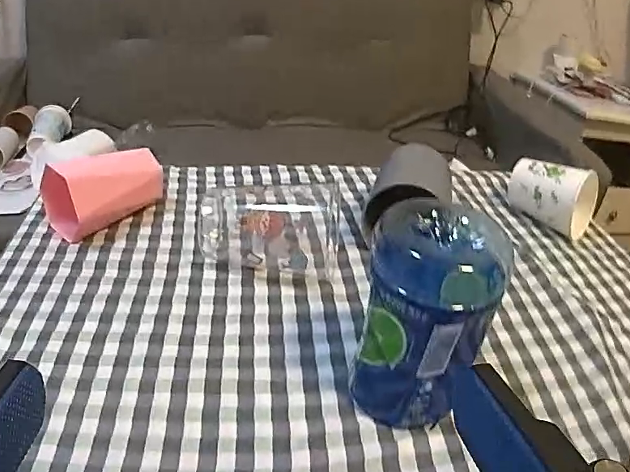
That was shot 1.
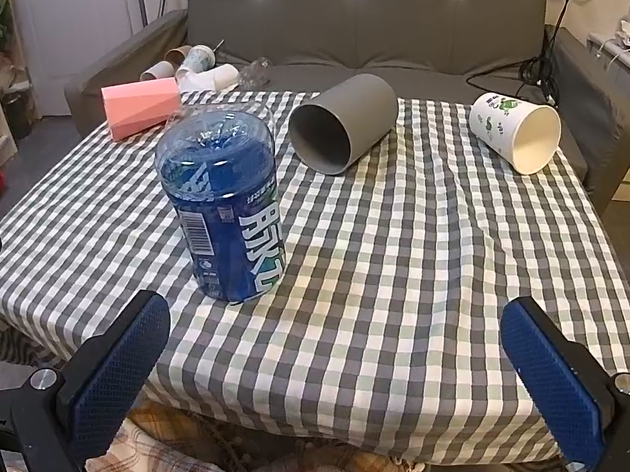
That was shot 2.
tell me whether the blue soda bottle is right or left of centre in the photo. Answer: Left
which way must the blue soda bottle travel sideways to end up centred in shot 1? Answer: Left
